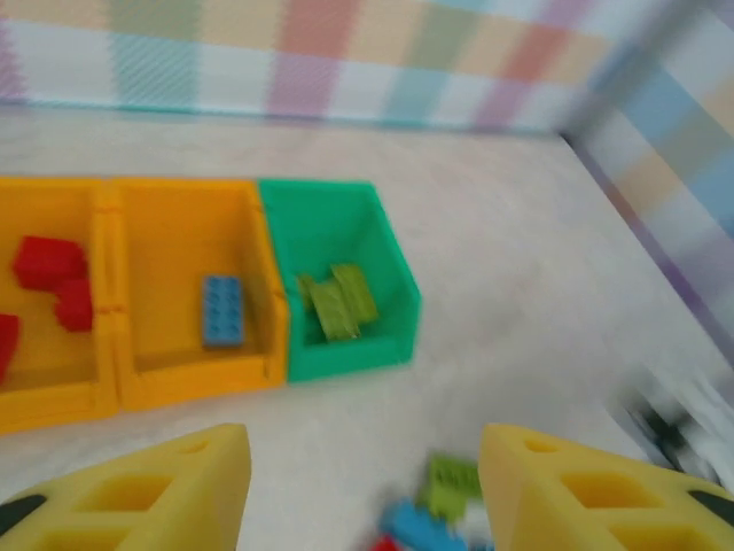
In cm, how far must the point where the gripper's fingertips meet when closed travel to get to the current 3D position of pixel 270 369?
27.6

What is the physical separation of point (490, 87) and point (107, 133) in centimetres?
54.8

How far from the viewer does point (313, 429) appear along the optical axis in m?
0.384

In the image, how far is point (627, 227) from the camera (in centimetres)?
73.7

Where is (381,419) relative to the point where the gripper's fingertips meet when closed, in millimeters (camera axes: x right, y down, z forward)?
(18, 94, 317)

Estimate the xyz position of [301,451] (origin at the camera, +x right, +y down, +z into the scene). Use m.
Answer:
(-0.049, 0.144, 0.371)

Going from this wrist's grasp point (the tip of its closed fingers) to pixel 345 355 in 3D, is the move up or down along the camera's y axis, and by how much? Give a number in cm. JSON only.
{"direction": "down", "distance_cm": 3.2}

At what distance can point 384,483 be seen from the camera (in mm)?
379

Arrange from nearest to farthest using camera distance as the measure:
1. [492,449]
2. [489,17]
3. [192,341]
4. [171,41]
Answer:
1. [492,449]
2. [192,341]
3. [171,41]
4. [489,17]

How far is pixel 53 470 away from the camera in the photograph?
30.9 cm

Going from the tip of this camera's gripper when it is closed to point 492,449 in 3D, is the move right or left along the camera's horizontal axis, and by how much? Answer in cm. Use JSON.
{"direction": "right", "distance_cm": 2.4}

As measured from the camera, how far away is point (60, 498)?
0.203 feet

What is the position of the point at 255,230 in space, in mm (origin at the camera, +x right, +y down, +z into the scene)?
(-91, -41, 390)

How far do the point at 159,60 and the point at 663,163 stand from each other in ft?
2.548

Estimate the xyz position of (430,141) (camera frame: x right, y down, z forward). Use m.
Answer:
(0.107, -0.205, 0.684)

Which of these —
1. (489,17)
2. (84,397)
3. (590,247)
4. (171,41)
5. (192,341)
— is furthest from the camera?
(590,247)

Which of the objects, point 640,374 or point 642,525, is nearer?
point 642,525

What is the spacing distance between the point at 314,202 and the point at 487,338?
9.55 inches

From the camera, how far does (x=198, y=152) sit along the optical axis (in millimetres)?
516

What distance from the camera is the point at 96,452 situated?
32.3cm

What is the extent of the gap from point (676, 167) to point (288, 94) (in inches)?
24.95

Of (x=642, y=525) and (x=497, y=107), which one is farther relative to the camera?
(x=497, y=107)

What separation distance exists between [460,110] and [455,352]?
435 mm

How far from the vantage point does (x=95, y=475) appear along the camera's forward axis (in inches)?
2.67

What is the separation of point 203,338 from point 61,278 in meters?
0.120

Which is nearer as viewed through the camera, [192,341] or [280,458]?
[280,458]

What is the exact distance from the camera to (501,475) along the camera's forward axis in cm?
8.0
